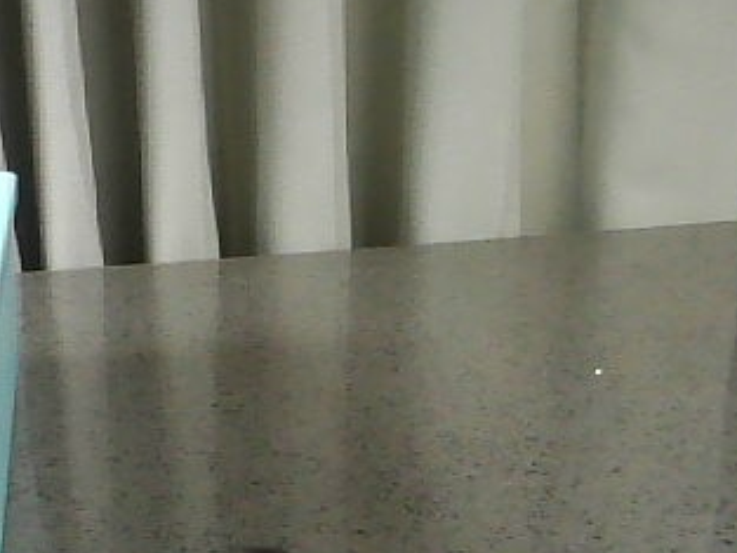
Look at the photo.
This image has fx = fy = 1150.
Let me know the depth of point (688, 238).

The depth is 807 millimetres.

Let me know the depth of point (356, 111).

The depth is 797 millimetres.

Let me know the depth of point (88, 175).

The depth is 762 millimetres.

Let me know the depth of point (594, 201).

The depth is 843 millimetres.

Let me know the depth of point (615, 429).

The depth is 503 millimetres.

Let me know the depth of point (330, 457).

The depth is 474 millimetres.

